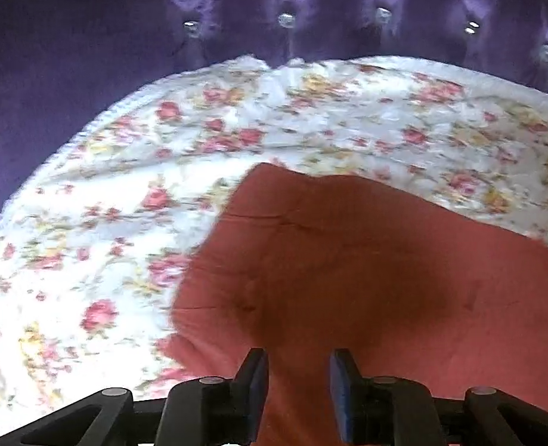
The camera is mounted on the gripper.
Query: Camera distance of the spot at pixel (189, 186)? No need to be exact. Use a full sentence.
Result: The distance between the lens and the spot at pixel (189, 186) is 32 centimeters.
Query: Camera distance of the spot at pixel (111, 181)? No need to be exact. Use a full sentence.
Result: The distance between the lens and the spot at pixel (111, 181) is 32 centimeters.
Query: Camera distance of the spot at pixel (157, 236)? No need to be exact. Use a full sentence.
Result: The distance between the lens and the spot at pixel (157, 236) is 29 centimeters.
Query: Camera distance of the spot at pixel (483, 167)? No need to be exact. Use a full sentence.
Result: The distance between the lens and the spot at pixel (483, 167) is 33 centimeters.
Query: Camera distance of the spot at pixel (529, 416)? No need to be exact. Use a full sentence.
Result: The distance between the lens and the spot at pixel (529, 416) is 7 centimeters.
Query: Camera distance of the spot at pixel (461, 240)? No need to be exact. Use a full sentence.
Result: The distance between the lens and the spot at pixel (461, 240) is 24 centimeters.
